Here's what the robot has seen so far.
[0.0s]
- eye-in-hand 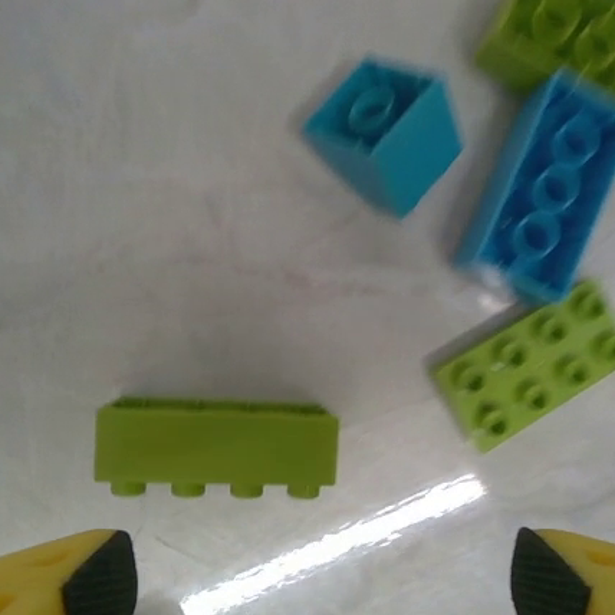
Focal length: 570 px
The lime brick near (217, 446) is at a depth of 14.9 centimeters.
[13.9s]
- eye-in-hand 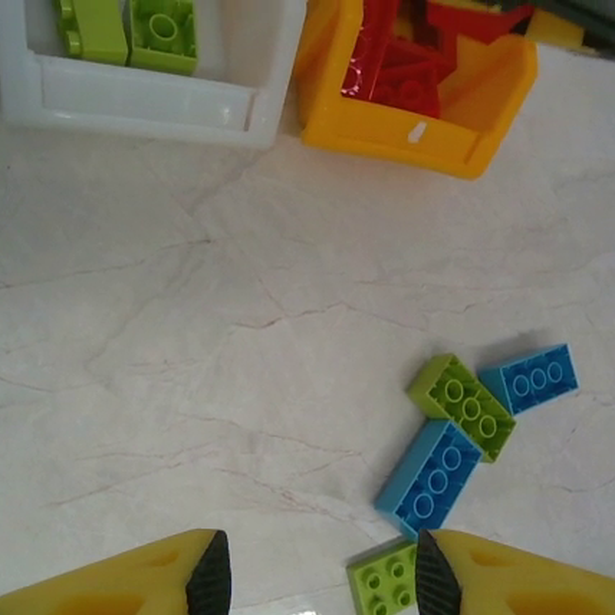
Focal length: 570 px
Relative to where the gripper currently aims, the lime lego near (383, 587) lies 3.4 centimeters right and 17.8 centimeters down.
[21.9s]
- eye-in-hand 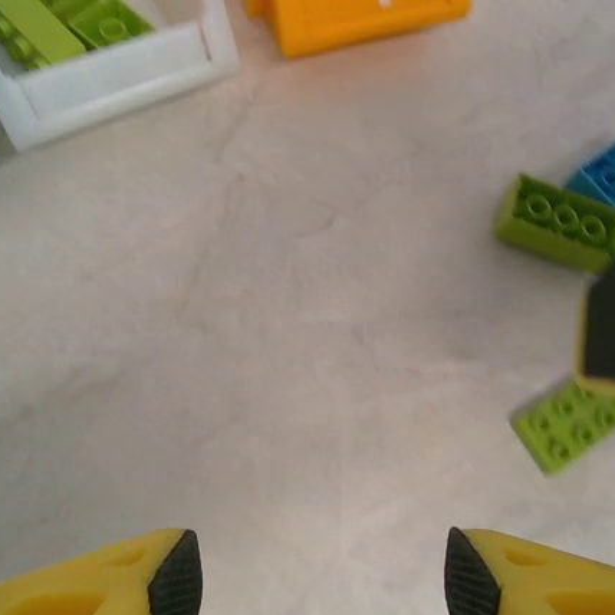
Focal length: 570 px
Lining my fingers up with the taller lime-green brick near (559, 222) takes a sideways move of 13.3 centimeters right.
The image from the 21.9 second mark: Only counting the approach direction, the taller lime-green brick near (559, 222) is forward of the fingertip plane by 24.2 centimeters.
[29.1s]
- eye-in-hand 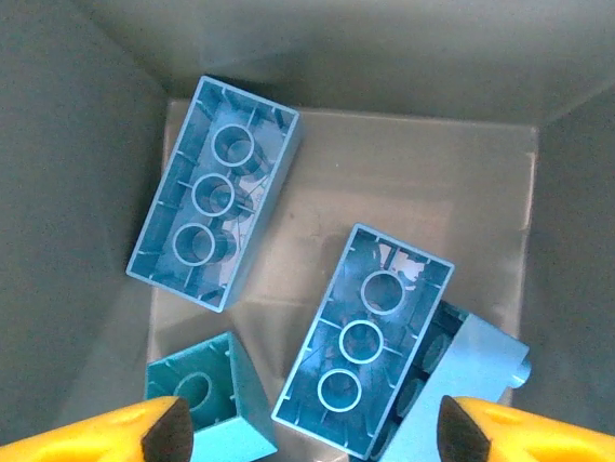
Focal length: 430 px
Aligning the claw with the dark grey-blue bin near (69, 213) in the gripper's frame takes 5.7 centimeters left and 3.8 centimeters up.
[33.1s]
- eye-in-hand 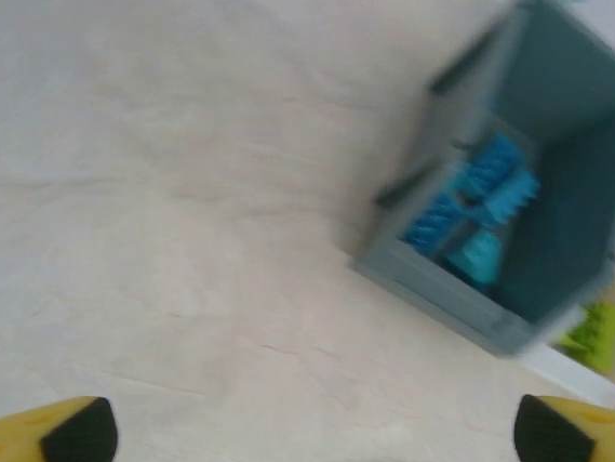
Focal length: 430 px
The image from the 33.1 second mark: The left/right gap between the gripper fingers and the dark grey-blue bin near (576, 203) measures 21.8 centimeters right.
